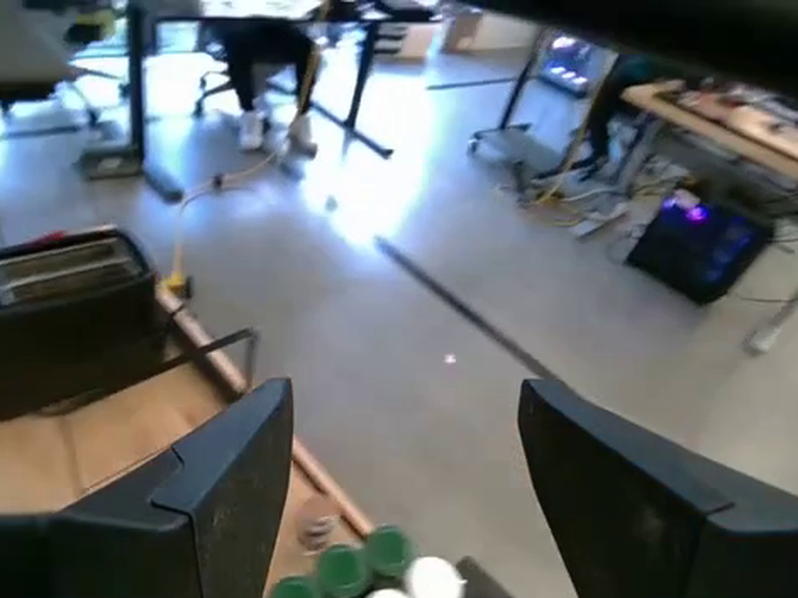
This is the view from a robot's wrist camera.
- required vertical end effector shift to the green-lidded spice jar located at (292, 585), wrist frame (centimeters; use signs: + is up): -29.9
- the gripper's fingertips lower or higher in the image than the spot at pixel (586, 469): higher
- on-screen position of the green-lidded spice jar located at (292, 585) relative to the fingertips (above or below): below
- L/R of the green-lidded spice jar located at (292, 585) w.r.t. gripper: left
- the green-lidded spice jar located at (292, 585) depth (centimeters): 42.8
